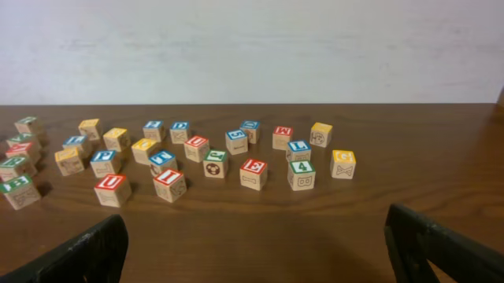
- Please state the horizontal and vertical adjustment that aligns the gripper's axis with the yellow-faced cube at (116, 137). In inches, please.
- Shift 9.1 inches left and 4.2 inches down.
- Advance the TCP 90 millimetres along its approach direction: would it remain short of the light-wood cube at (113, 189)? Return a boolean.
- True
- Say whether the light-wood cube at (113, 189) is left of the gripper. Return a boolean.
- True
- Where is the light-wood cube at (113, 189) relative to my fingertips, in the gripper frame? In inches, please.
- The gripper should go 6.9 inches left, 4.7 inches down and 7.7 inches forward.
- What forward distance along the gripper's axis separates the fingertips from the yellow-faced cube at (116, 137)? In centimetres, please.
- That'd be 32.5 centimetres.
